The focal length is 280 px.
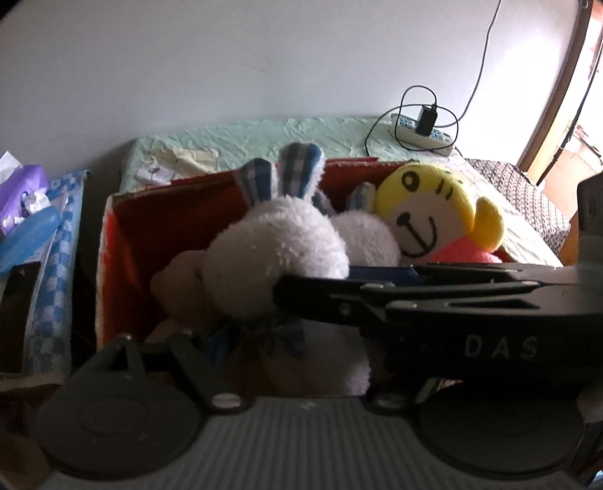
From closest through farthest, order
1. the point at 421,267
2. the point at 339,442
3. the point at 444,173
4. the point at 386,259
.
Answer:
the point at 339,442 < the point at 421,267 < the point at 386,259 < the point at 444,173

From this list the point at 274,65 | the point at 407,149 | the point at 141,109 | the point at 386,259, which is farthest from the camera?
the point at 407,149

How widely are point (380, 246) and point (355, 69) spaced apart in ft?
1.898

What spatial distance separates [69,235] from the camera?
299 millimetres

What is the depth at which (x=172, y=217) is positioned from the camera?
19.7 cm

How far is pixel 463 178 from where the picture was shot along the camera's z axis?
0.553 m

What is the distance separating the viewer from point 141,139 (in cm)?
46.4

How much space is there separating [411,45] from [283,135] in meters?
0.426

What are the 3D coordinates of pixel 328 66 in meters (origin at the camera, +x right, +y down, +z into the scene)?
(0.039, -0.413, 0.534)

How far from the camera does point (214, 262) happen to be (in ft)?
0.401

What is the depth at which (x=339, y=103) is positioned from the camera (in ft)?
2.030

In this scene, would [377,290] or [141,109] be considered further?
[141,109]

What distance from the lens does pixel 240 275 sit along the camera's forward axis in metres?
0.115

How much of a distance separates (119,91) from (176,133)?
0.161m

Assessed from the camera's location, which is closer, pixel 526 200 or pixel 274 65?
pixel 274 65

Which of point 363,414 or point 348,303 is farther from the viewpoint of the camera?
point 348,303

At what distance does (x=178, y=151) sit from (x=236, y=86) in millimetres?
193

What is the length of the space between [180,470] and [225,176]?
191 mm

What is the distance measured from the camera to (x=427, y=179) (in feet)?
0.668

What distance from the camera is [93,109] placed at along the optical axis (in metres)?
0.379

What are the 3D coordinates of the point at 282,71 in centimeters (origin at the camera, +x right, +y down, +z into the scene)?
(-6.2, -38.0, 50.6)

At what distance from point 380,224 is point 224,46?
492 millimetres

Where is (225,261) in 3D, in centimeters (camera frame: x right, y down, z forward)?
(-3.7, 0.5, 11.9)
